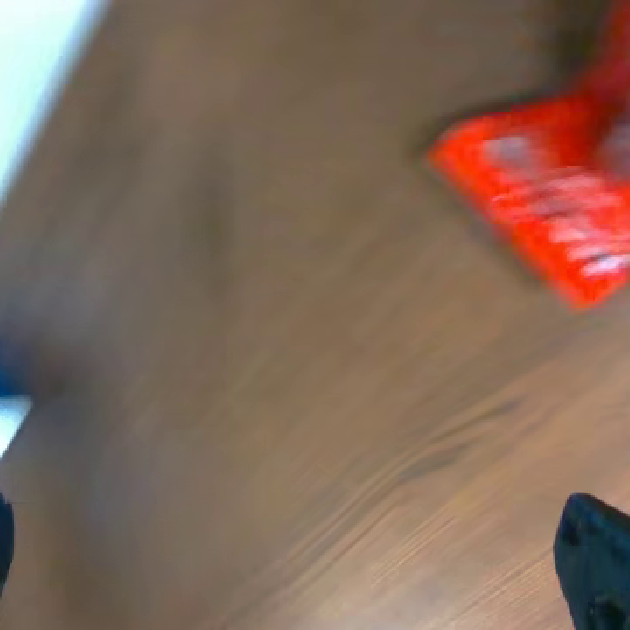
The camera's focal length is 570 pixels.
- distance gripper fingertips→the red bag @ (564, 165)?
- 28.4 centimetres
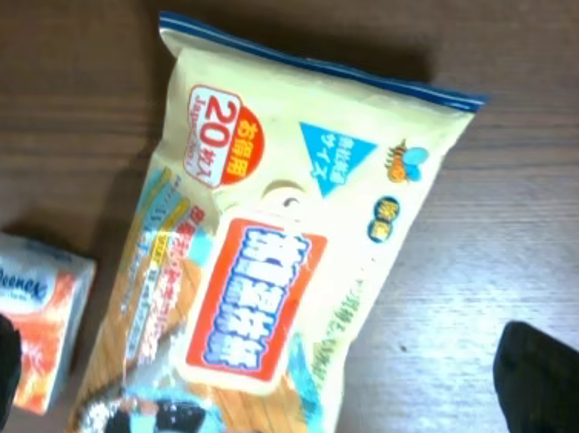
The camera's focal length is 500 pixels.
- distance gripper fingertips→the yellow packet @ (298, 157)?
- 10.9 centimetres
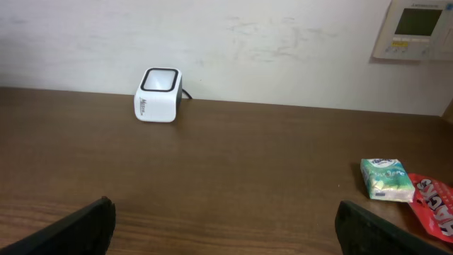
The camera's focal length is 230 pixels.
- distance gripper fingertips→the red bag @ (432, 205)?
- 34.3 centimetres
